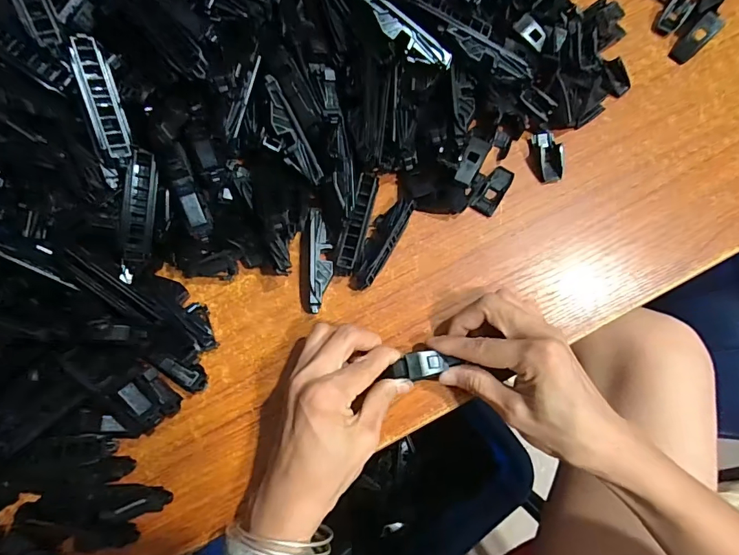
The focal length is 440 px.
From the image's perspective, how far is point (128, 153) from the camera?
0.952ft

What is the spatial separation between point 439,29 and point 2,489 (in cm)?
43.9

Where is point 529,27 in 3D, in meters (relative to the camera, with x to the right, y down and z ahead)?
(0.126, -0.198, 0.349)

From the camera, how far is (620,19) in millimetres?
384

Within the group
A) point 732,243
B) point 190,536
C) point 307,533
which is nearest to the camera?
point 307,533

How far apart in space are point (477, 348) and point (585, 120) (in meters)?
0.218

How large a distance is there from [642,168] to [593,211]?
56mm

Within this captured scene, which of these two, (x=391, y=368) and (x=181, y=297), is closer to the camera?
(x=391, y=368)

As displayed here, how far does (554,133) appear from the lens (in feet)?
1.181

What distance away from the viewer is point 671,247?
1.099ft

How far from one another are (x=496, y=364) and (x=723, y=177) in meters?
0.252

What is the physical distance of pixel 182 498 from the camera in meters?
0.300

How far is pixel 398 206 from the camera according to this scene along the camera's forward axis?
13.20 inches

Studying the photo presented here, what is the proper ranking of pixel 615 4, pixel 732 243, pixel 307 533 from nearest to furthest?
pixel 307 533, pixel 732 243, pixel 615 4

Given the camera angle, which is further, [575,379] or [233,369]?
[233,369]

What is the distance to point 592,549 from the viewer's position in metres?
0.373

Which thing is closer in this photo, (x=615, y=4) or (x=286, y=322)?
(x=286, y=322)

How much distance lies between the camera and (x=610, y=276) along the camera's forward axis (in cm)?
33.3

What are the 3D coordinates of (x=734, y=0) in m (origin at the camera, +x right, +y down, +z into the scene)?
(0.320, -0.243, 0.386)

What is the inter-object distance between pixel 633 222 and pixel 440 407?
0.207 m

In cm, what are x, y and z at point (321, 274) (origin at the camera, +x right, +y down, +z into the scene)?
(-3.5, -0.2, 32.4)

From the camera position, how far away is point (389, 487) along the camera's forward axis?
0.662 m

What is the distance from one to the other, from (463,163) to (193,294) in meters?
0.226
